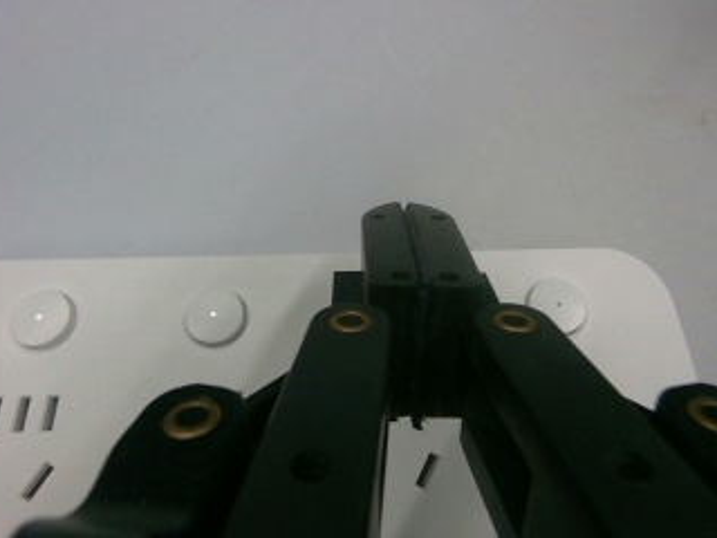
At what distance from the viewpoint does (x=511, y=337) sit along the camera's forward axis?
72mm

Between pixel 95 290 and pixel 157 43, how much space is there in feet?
0.419

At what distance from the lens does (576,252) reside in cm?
12.9

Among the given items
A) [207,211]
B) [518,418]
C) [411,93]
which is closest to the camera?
[518,418]

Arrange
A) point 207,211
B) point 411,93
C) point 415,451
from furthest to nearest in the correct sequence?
point 411,93
point 207,211
point 415,451

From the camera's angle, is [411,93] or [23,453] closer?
[23,453]

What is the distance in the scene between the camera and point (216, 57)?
7.90 inches

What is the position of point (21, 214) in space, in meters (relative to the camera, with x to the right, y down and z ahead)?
(-0.117, -0.019, 0.170)

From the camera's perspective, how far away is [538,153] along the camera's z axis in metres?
0.179

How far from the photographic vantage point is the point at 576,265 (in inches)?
5.03

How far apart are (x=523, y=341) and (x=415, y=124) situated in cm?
13.2

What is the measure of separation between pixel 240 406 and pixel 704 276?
16.2 centimetres

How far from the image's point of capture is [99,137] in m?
0.184

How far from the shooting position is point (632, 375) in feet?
0.379

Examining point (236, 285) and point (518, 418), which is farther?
point (236, 285)

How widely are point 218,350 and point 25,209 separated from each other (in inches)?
4.13

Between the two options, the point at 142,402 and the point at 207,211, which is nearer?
the point at 142,402

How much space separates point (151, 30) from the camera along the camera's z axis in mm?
208

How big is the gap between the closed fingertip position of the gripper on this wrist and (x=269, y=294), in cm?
3.7

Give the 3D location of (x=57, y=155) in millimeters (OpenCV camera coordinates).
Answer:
(-111, -42, 181)

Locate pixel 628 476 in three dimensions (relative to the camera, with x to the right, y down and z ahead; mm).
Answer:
(29, 22, 51)

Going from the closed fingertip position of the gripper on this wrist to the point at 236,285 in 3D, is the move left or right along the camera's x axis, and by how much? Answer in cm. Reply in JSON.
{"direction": "left", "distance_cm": 3.9}

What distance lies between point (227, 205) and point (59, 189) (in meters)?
0.061

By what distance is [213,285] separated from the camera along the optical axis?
4.98 inches

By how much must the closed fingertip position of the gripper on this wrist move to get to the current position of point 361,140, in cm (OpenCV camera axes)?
(-0.6, -4.4, 7.4)

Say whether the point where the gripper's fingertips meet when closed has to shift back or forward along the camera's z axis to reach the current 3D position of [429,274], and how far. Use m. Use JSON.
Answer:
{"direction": "back", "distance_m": 0.021}

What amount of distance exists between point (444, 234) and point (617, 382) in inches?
2.30
